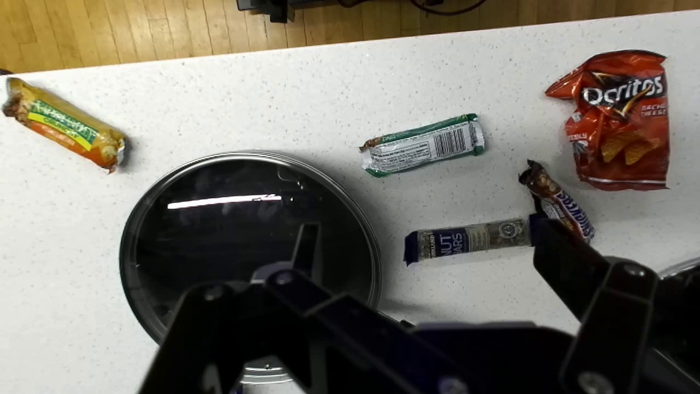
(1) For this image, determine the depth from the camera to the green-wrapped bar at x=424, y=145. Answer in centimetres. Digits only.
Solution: 42.2
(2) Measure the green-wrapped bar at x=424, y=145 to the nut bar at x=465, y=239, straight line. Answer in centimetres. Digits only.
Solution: 12.4
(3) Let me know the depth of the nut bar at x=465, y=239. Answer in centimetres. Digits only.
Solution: 46.1
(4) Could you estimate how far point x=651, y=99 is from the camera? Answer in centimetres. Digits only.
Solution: 40.4
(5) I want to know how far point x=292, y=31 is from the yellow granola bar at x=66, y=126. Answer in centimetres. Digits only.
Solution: 90.3
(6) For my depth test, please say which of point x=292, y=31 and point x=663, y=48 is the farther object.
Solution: point x=292, y=31
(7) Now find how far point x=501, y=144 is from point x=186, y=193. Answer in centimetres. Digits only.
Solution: 35.8
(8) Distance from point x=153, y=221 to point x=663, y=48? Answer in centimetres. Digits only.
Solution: 57.2
